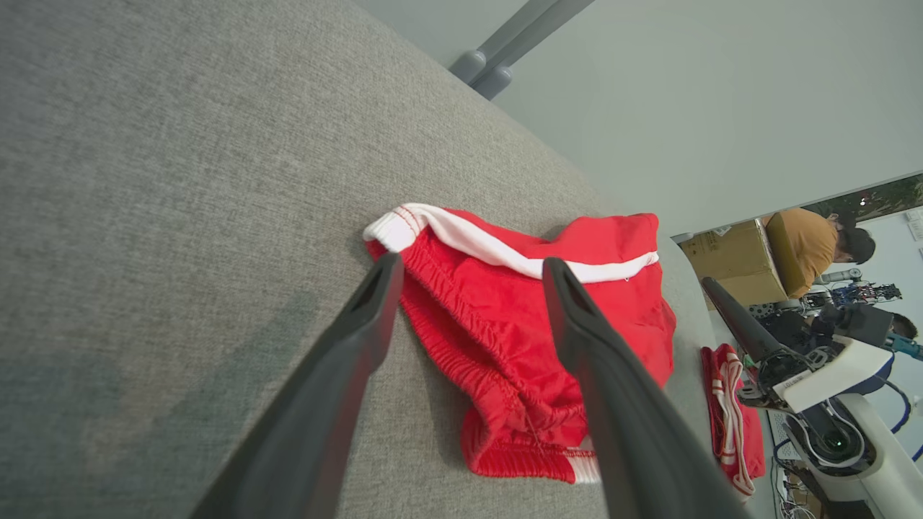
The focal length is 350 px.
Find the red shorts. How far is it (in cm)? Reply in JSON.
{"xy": [504, 318], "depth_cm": 17.3}
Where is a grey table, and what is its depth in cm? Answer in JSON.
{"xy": [180, 179], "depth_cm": 11.3}
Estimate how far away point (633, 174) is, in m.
0.811
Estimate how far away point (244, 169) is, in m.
0.128
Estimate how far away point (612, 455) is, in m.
0.063
